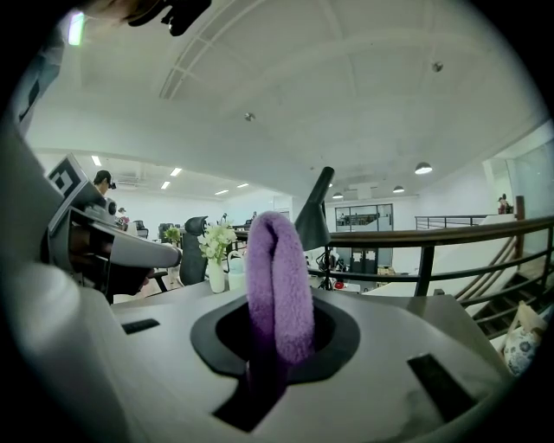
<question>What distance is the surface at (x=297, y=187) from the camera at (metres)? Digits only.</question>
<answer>5.277</answer>
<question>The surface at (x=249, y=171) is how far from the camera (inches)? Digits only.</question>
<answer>136.0</answer>
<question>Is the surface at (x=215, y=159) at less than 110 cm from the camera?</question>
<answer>no</answer>
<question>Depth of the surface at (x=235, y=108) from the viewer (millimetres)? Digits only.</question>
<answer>2074</answer>
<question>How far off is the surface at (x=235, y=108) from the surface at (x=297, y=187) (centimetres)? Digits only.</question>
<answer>370.2</answer>
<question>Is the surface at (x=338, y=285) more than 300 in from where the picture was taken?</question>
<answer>no</answer>
